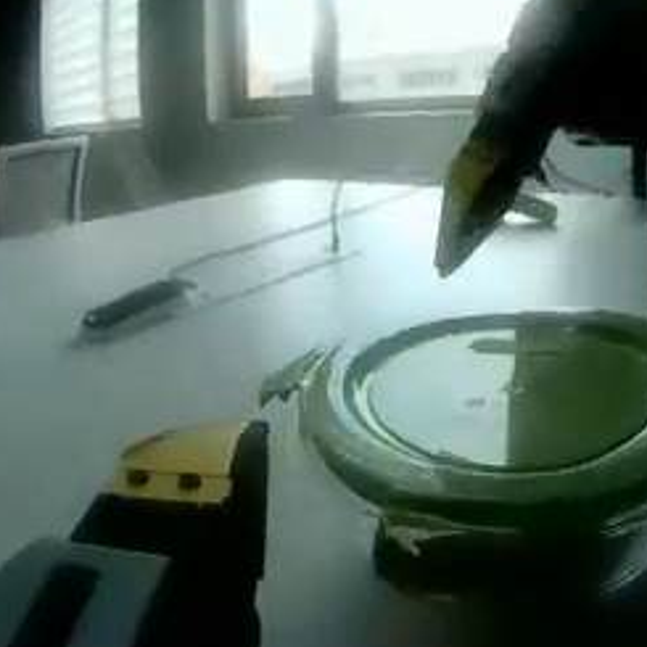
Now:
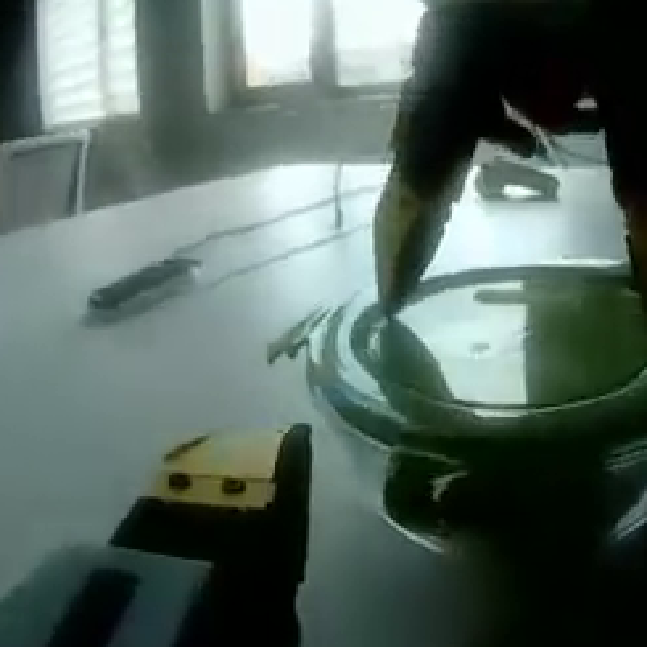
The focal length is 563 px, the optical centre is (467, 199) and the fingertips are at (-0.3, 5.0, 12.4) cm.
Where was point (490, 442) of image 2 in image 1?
[480, 502]
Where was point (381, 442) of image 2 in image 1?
[370, 501]
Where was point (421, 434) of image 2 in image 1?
[410, 494]
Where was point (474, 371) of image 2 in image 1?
[465, 427]
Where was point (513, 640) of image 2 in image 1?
out of view
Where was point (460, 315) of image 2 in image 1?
[453, 365]
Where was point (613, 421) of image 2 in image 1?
[603, 487]
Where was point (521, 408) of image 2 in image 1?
[511, 469]
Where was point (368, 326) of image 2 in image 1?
[361, 374]
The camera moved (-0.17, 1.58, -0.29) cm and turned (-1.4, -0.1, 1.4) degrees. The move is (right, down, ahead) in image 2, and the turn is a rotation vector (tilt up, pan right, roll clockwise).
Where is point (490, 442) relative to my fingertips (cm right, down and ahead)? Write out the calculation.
Match in image 1: (480, 502)
Lens distortion: too large to triangulate
Depth by eye ≈ 14.2 cm
Right of the camera ≈ 0.6 cm
Down from the camera ≈ 6.6 cm
From the fingertips = (right, down, depth) − fingertips = (0.6, 6.6, 14.2) − (-0.3, 5.0, 12.4) = (0.9, 1.6, 1.8) cm
Would the fingertips close on that exact spot? no
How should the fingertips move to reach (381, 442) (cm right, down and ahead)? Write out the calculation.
Match in image 1: (370, 501)
Lens distortion: too large to triangulate
Depth by eye ≈ 15.4 cm
Right of the camera ≈ -2.5 cm
Down from the camera ≈ 7.2 cm
From the fingertips = (right, down, depth) − fingertips = (-2.5, 7.2, 15.4) − (-0.3, 5.0, 12.4) = (-2.2, 2.2, 3.0) cm
Would the fingertips close on that exact spot? no
